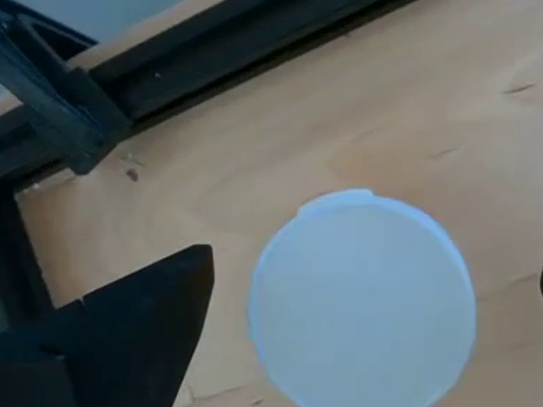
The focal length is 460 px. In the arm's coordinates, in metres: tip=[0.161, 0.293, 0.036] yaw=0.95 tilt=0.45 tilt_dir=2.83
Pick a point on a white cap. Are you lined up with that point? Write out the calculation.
White cap: pixel (364, 294)
Where the gripper would land: (380, 271)
Gap right in the image ≈ -0.002 m
Gap up in the image ≈ -0.003 m
Image right, in the arm's axes = (cos(yaw), sin(yaw)) = (cos(0.95), sin(0.95)) = (0.582, 0.813)
Image up, in the arm's axes = (-sin(yaw), cos(yaw)) = (-0.813, 0.582)
Move = gap right * image right + gap up * image up = -0.002 * (0.582, 0.813) + (-0.003) * (-0.813, 0.582) = (0.001, -0.003) m
Target = tip + move = (0.161, 0.293) + (0.001, -0.003) = (0.162, 0.290) m
Distance to move = sqrt(0.001^2 + (-0.003)^2) = 0.003 m
Lined up (within 0.02 m)? 0.003 < 0.02, so yes
